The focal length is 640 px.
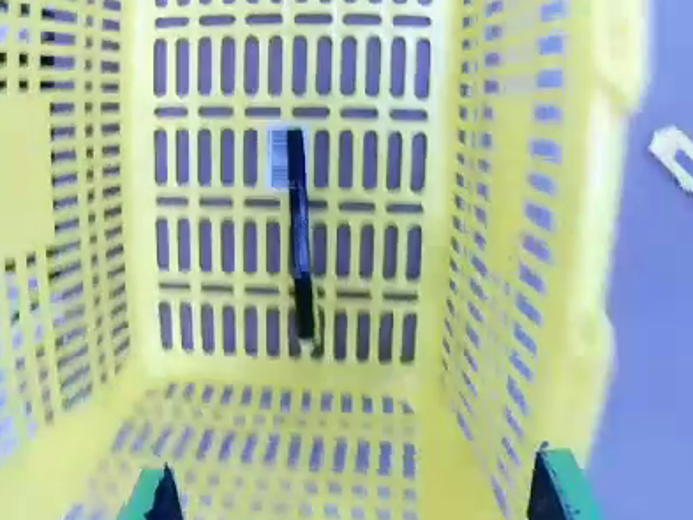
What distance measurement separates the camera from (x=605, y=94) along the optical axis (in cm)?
17.0

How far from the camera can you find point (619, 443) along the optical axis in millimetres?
398

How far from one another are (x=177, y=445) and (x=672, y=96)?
0.351 meters

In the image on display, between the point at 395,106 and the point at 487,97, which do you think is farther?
the point at 395,106

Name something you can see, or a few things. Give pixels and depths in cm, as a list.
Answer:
- thin dark pen (297,240): 36.1 cm
- basket (18,185): 26.4 cm

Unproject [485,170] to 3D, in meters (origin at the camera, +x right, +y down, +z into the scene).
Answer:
(0.064, -0.041, 0.285)

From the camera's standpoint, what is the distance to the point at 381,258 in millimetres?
371

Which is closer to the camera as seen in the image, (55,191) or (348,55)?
(55,191)

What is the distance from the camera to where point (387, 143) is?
355 millimetres

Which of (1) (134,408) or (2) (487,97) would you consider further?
(1) (134,408)

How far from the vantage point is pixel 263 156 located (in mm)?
361

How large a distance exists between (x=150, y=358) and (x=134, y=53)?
0.189m

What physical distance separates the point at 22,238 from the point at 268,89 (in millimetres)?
160

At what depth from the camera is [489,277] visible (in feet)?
0.910

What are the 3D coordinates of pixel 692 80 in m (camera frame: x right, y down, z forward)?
(0.212, -0.111, 0.341)

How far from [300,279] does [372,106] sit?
0.350ft

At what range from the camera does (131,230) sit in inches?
14.63

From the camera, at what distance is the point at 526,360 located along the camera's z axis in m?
0.225
